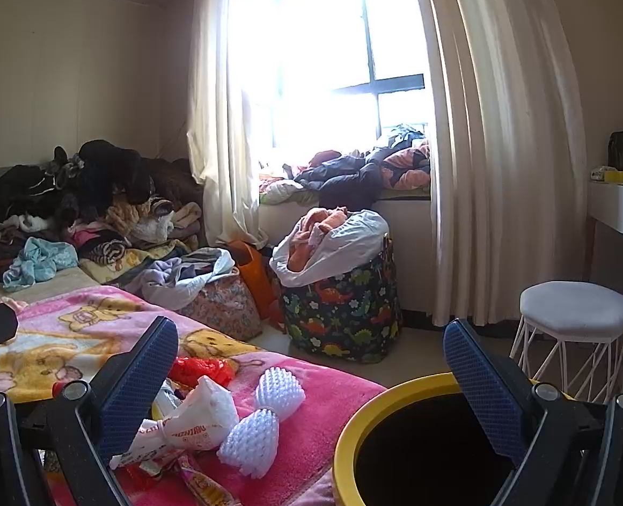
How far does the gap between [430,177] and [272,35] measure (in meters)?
2.060

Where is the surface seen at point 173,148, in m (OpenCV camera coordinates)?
(-1.040, -0.770, 2.225)

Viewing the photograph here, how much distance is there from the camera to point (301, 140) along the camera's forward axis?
8.339ft

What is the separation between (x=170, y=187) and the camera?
6.094 ft

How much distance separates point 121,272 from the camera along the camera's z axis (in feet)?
5.144

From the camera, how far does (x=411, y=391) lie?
0.348 meters

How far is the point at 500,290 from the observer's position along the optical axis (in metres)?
1.232

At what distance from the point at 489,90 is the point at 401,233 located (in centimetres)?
75.9

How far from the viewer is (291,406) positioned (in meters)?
0.345

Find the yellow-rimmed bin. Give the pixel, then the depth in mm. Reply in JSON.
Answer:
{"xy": [367, 420], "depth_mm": 307}

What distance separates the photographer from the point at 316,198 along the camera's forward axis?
1.764 meters

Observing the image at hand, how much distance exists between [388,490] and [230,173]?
5.822 feet

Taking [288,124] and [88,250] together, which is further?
[288,124]

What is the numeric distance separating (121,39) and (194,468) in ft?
10.345

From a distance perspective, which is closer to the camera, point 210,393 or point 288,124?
point 210,393

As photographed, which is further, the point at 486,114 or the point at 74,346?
the point at 486,114

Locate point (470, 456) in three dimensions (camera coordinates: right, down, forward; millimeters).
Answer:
(206, 271, 333)

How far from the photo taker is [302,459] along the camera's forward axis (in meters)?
0.289
